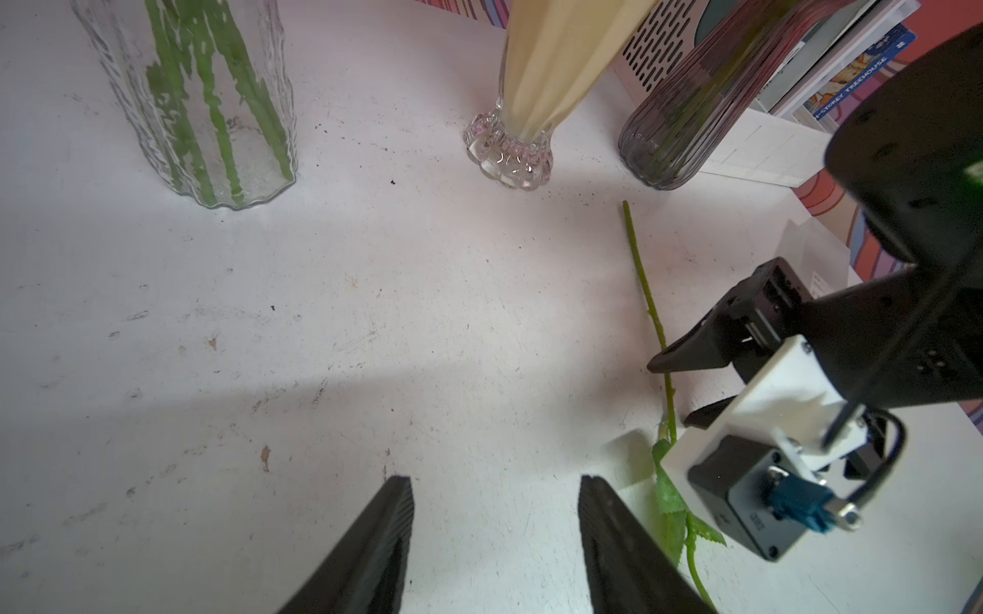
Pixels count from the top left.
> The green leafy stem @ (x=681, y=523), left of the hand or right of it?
right
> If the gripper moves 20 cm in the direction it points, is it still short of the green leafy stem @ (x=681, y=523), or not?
No
